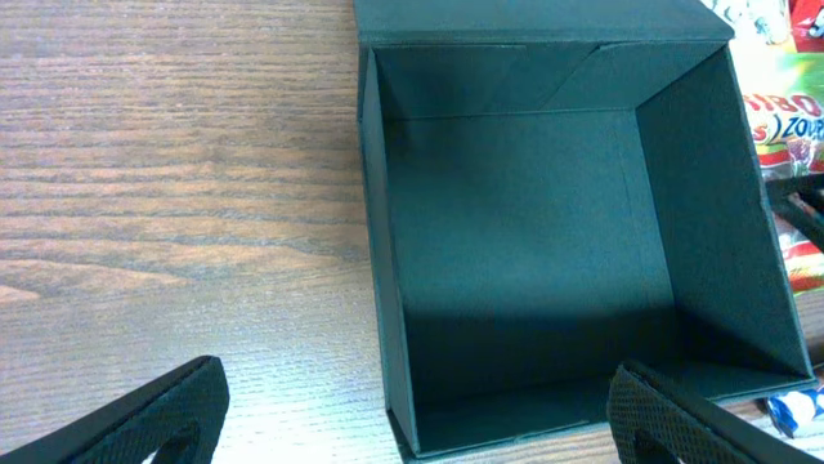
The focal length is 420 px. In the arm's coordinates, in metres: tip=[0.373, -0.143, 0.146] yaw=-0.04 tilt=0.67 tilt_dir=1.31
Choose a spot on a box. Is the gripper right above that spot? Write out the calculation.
Box: pixel (576, 257)
Going straight down, the gripper lands at: (368, 341)
Error right in the picture ≈ 0.132 m
Error up in the picture ≈ 0.052 m
Picture right, in the arm's axes = (cos(yaw), sin(yaw)) = (cos(-0.04), sin(-0.04)) = (0.999, -0.040)
Picture up, in the arm's axes = (-sin(yaw), cos(yaw)) = (0.040, 0.999)
Move = error right × picture right + error up × picture up = 0.132 × (0.999, -0.040) + 0.052 × (0.040, 0.999) = (0.134, 0.047) m
Goal = tip + move = (0.373, -0.143) + (0.134, 0.047) = (0.507, -0.096) m
Length of the move = √(0.134² + 0.047²) = 0.142 m
Lined up (within 0.02 m)? 0.142 ≥ 0.02, so no
